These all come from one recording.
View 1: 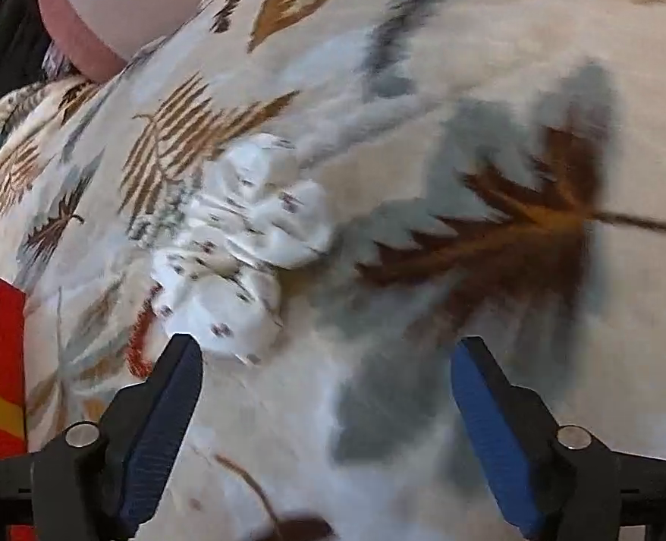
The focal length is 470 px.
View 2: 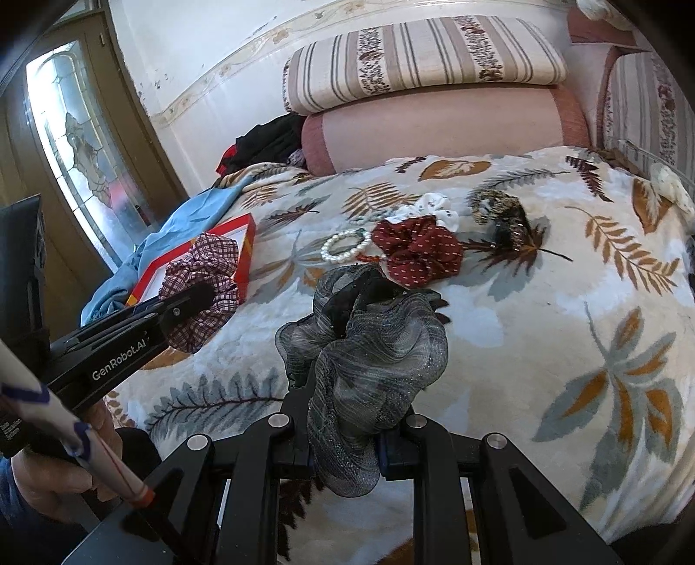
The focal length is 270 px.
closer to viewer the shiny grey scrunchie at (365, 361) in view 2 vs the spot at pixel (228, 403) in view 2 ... the shiny grey scrunchie at (365, 361) in view 2
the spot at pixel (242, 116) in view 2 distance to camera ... 35.3 inches
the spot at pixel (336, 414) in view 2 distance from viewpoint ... 3.0 inches
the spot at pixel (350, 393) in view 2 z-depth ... 3.0 inches
